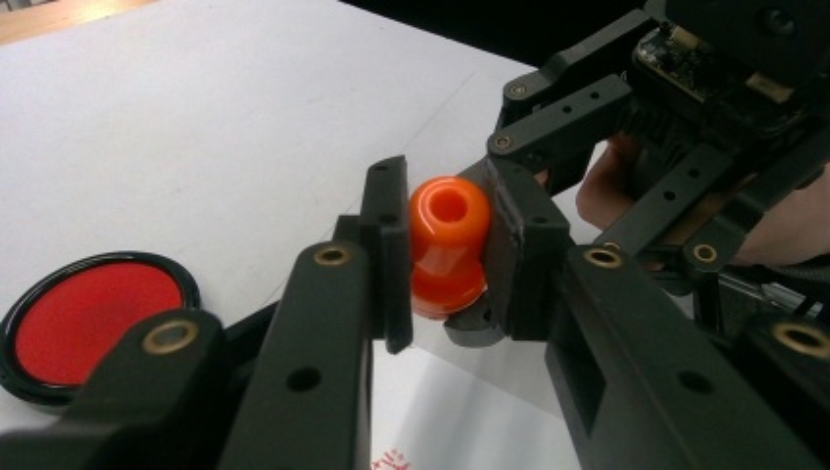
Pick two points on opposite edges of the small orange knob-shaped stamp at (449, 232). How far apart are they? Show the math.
Physical span ~ 3.4 cm
Edge pixels: (449, 177), (449, 314)
Span in pixels = 314 - 177 = 137 px
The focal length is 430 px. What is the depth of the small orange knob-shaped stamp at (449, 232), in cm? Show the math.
Distance = focal length * physical span / span in pixels = 430 * 3.4 / 137 = 10.7 cm
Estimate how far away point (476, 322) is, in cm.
10.7
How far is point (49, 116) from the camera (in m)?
0.263
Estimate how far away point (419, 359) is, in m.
0.188
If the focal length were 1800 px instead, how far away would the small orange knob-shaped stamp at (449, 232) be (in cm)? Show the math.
Distance = focal length * physical span / span in pixels = 1800 * 3.4 / 137 = 44.7 cm
